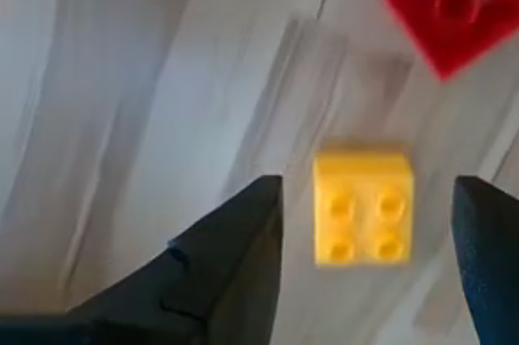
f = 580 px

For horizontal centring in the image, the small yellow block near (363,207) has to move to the left.
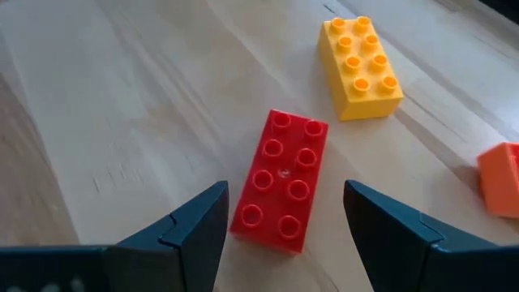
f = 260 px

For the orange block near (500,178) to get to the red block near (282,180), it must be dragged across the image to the left.
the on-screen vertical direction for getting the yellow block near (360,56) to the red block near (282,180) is down
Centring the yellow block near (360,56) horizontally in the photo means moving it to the left.
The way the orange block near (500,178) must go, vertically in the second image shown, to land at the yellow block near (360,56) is up.
